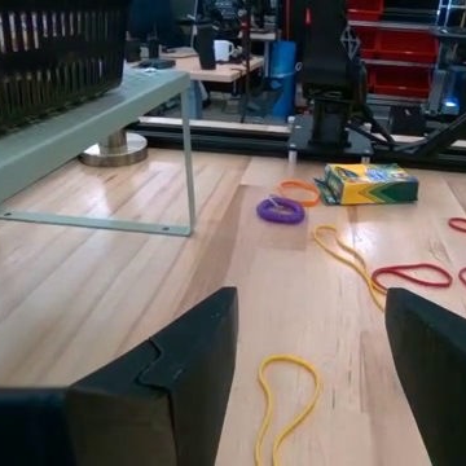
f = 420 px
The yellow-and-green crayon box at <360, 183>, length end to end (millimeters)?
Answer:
Best guess, 109 millimeters.
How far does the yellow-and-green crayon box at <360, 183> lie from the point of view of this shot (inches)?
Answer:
Depth: 19.3 inches.
